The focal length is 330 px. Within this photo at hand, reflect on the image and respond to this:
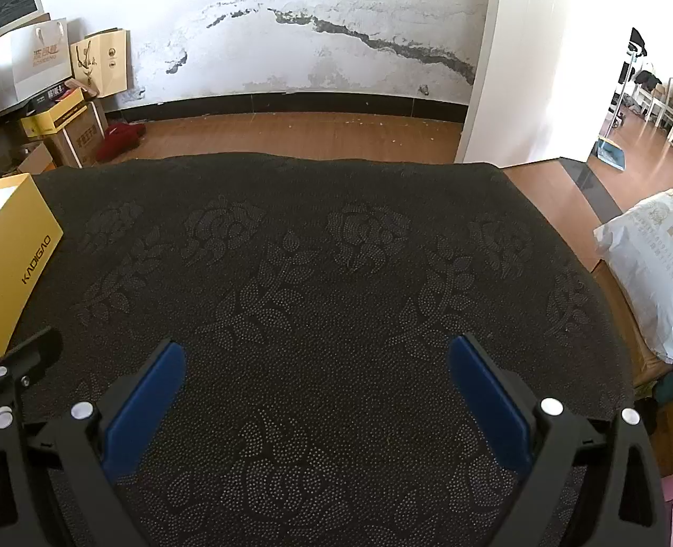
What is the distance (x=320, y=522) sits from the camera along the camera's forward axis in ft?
0.588

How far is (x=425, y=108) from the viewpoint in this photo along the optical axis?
1421mm

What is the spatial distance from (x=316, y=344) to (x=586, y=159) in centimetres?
199.3

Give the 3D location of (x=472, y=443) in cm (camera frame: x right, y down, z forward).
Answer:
(10.8, 13.6, 21.5)

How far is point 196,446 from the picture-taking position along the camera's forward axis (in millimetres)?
207

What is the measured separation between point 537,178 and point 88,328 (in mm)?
1591

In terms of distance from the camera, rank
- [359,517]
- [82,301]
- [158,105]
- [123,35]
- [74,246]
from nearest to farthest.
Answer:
[359,517]
[82,301]
[74,246]
[123,35]
[158,105]

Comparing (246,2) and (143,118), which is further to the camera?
(143,118)

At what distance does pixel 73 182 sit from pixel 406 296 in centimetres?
55.1

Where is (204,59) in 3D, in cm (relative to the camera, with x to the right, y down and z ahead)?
(-62.2, -101.7, 120.9)

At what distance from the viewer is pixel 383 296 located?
11.84 inches

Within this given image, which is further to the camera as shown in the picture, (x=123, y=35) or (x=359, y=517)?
(x=123, y=35)

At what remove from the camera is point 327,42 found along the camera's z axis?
118.5cm

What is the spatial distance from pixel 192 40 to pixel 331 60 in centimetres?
68.1

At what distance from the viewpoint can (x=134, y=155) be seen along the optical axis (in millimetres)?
1232

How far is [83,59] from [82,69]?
0.190 ft

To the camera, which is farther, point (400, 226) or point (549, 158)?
point (549, 158)

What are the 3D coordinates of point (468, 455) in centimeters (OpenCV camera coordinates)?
(10.3, 14.3, 21.0)

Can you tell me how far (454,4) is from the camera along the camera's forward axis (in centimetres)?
99.6

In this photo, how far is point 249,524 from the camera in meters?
0.174

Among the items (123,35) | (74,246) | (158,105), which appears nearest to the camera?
(74,246)

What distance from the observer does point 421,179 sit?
41.4 centimetres

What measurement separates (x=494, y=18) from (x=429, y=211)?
83.8 cm
